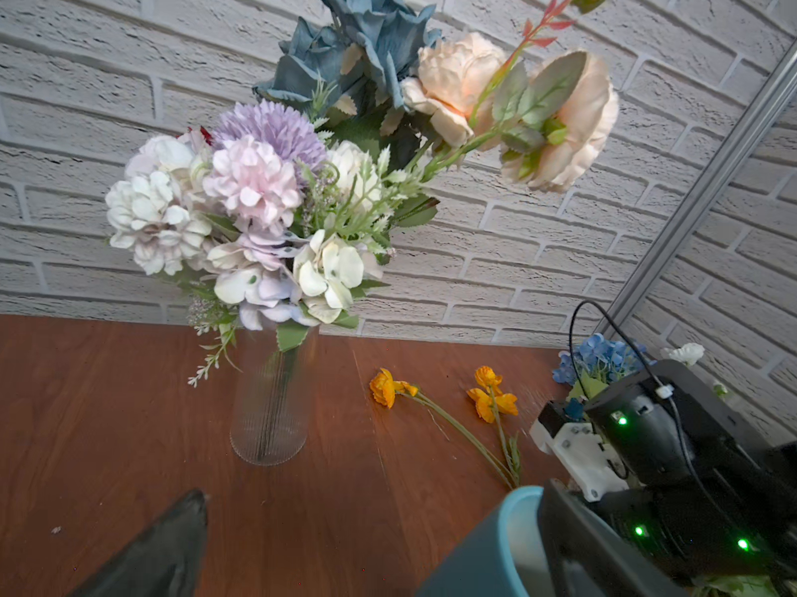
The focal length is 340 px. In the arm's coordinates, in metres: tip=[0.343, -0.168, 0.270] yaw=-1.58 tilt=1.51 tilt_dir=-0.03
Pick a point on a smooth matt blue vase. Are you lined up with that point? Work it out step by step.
Smooth matt blue vase: at (489, 548)
Going straight down, the gripper lands: below the picture
Gap right in the picture ~ 0.065 m
Gap up in the picture ~ 0.019 m
Picture right, in the arm's axes = (cos(yaw), sin(yaw)) = (cos(-1.58), sin(-1.58)) = (-0.009, -1.000)
Picture up, in the arm's axes = (-sin(yaw), cos(yaw)) = (1.000, -0.009)
Move = gap right * picture right + gap up * picture up = 0.065 * (-0.009, -1.000) + 0.019 * (1.000, -0.009) = (0.018, -0.065) m
New position = tip + move = (0.343, -0.168) + (0.018, -0.065) = (0.361, -0.233) m
Length of the move = sqrt(0.018**2 + (-0.065)**2) = 0.067 m
Lined up (within 0.02 m)? 0.067 >= 0.02, so no
